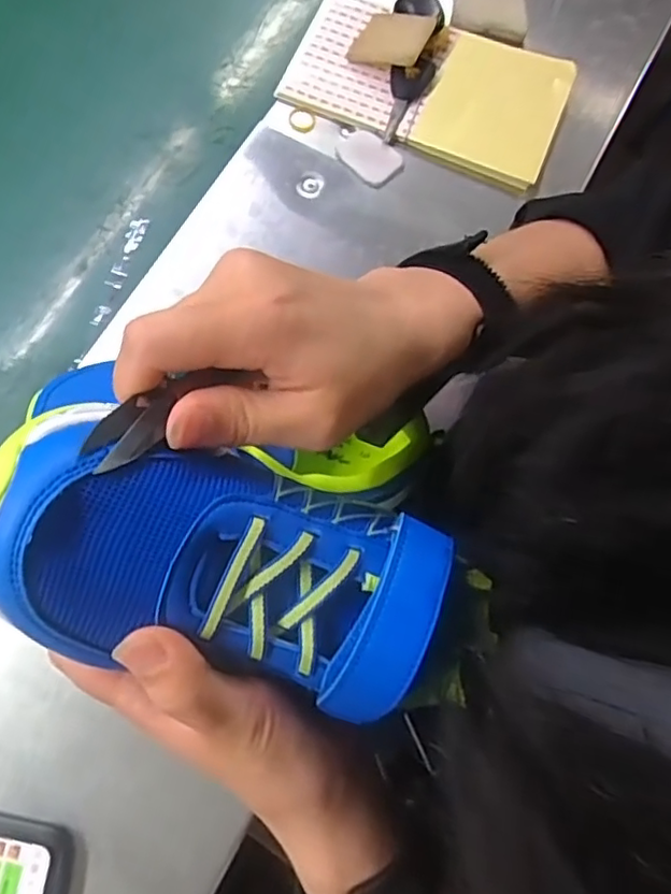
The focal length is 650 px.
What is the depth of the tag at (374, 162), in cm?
50.6
